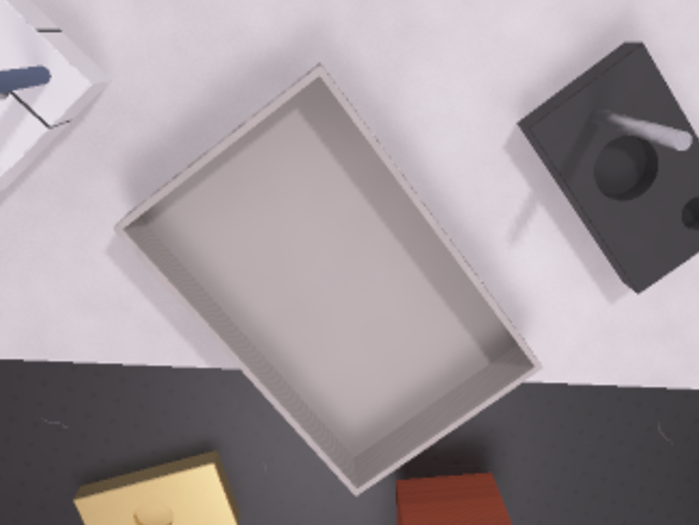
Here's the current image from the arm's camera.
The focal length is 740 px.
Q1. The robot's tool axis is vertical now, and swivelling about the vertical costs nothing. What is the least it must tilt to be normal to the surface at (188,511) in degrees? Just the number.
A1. 0

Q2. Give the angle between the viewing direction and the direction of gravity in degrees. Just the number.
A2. 17

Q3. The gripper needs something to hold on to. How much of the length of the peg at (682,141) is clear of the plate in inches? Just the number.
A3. 2.7

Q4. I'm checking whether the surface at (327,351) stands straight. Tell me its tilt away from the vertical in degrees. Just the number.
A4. 90

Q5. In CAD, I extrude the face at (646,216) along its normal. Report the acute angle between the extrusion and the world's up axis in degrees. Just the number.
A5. 0

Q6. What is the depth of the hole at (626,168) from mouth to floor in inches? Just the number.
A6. 0.4

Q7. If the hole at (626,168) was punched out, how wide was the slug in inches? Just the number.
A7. 1.0

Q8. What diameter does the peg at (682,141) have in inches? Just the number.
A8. 0.2

